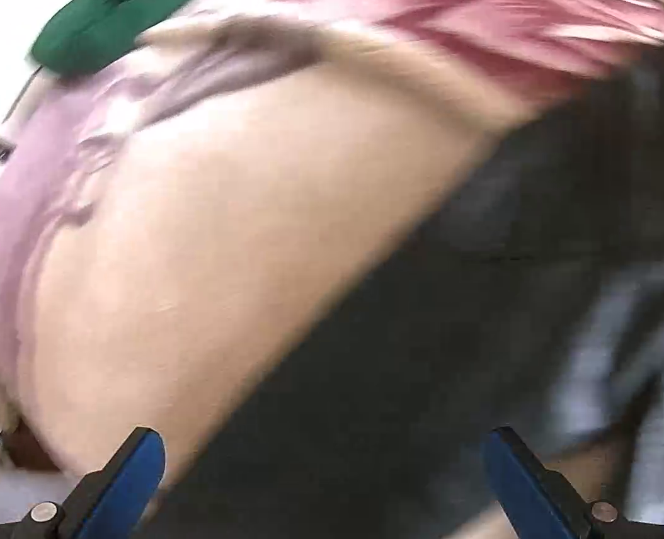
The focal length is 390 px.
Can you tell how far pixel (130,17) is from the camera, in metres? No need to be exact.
0.30 m.

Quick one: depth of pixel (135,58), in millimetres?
314 mm.

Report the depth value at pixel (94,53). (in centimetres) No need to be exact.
31 cm.

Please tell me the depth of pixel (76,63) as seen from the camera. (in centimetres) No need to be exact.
32 cm.

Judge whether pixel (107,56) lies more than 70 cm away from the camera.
Nope.

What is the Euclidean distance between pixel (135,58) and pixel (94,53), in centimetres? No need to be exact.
6 cm.

